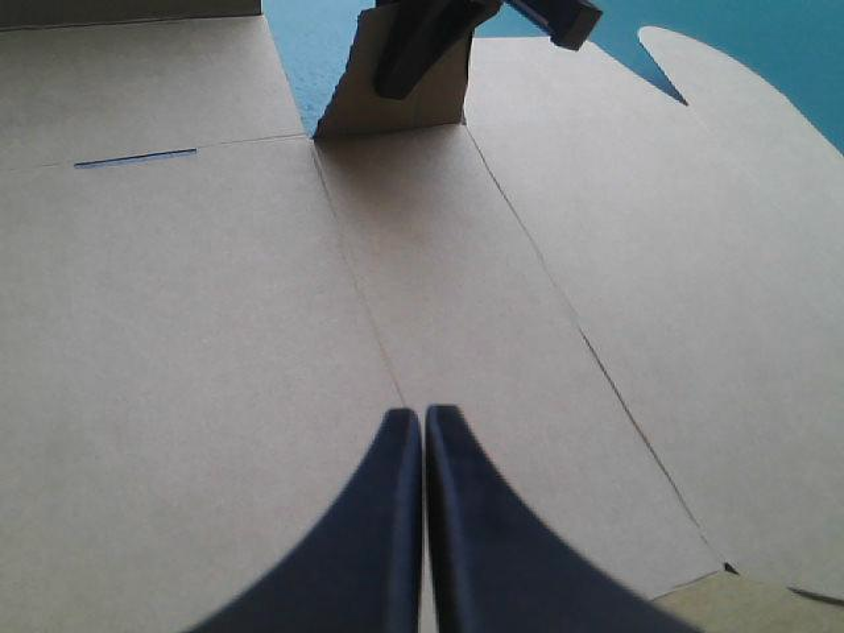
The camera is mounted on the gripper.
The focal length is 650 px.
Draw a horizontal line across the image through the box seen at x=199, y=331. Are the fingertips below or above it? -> below
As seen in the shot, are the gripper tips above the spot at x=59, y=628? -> yes
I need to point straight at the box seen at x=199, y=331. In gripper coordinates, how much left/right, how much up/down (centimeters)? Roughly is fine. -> left: 11 cm; down: 7 cm
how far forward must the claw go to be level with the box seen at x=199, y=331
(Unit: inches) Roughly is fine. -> 8 in
